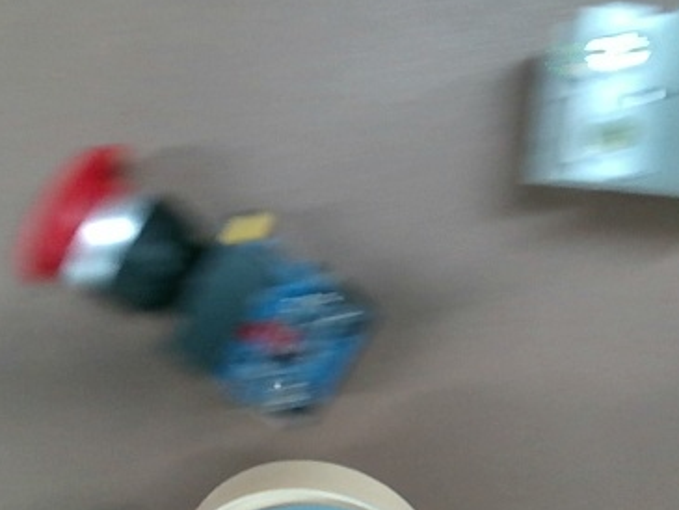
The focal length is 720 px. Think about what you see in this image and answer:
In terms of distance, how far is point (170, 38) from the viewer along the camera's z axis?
18.9 centimetres

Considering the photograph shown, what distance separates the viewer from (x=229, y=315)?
0.544ft

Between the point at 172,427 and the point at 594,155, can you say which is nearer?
the point at 594,155

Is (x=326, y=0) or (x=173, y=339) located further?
(x=326, y=0)

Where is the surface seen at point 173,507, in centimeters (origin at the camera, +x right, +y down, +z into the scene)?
(-4.7, 7.1, 19.9)

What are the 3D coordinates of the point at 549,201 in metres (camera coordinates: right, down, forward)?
(0.056, -0.014, 0.193)

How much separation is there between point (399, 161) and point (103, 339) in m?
0.093

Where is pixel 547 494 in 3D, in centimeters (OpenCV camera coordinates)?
(6.0, 6.8, 20.0)

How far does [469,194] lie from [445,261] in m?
0.019

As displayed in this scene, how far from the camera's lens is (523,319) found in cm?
19.6

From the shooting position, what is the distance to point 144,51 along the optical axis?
0.189 meters

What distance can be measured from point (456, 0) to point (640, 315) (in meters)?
0.098

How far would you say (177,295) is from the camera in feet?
0.558

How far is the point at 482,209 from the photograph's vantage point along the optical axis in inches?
7.60

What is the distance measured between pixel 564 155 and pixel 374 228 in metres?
0.058

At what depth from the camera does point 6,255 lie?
0.631ft

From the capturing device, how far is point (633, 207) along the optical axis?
19.3cm

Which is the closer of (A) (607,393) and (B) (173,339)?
(B) (173,339)

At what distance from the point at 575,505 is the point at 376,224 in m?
0.099

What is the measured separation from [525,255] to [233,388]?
8.5 cm

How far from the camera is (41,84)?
0.621ft
